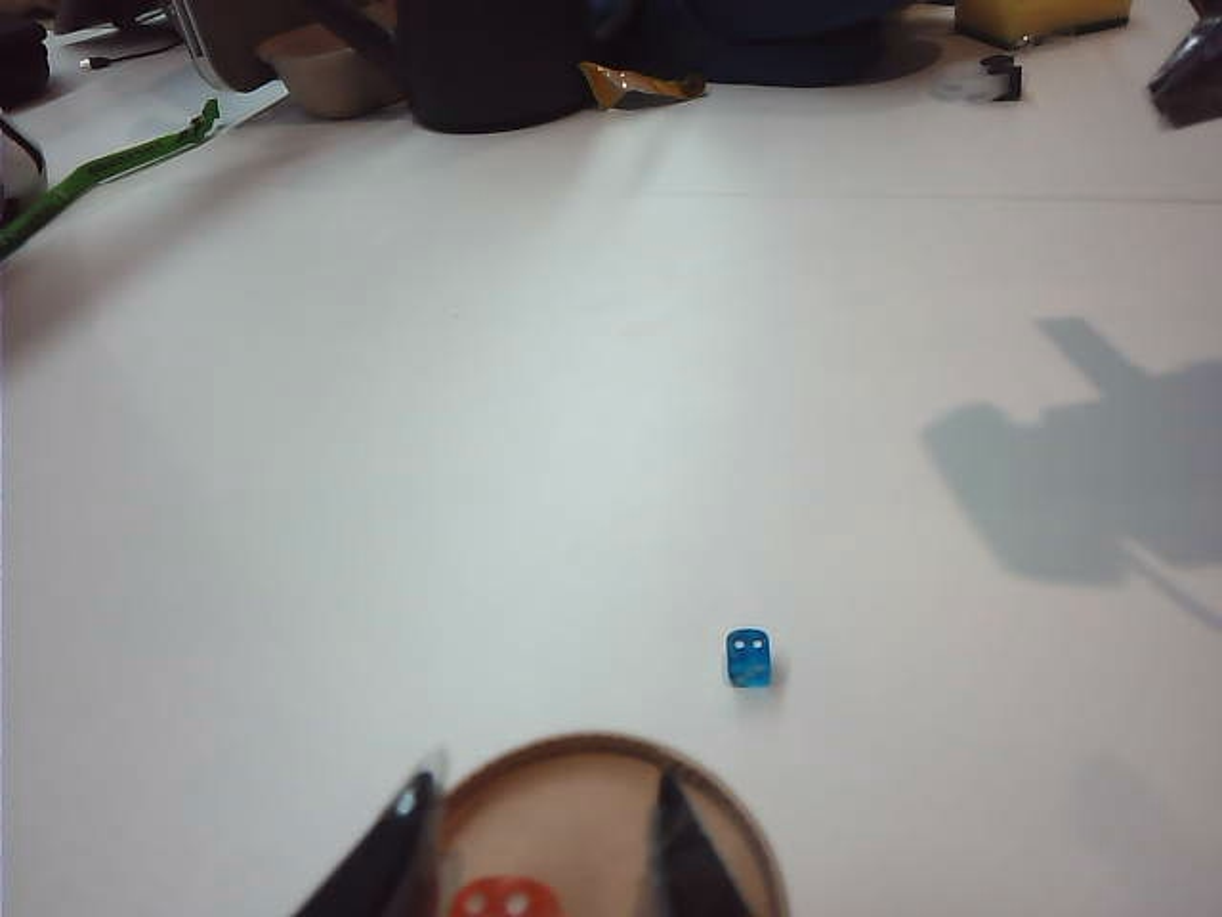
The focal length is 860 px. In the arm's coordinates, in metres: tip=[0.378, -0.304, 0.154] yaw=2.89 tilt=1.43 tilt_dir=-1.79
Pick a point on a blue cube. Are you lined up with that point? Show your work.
Blue cube: pixel (749, 650)
Spot straight below the gripper: (589, 907)
Error right in the picture ~ 0.021 m
Error up in the picture ~ 0.104 m
Picture right, in the arm's axes = (cos(yaw), sin(yaw)) = (cos(2.89), sin(2.89)) = (-0.969, 0.249)
Picture up, in the arm's axes = (-sin(yaw), cos(yaw)) = (-0.249, -0.969)
Move = error right * picture right + error up * picture up = 0.021 * (-0.969, 0.249) + 0.104 * (-0.249, -0.969) = (-0.046, -0.096) m
Goal = tip + move = (0.378, -0.304) + (-0.046, -0.096) = (0.332, -0.400) m
Length of the move = sqrt((-0.046)**2 + (-0.096)**2) = 0.106 m
Lined up (within 0.02 m)? 0.106 >= 0.02, so no
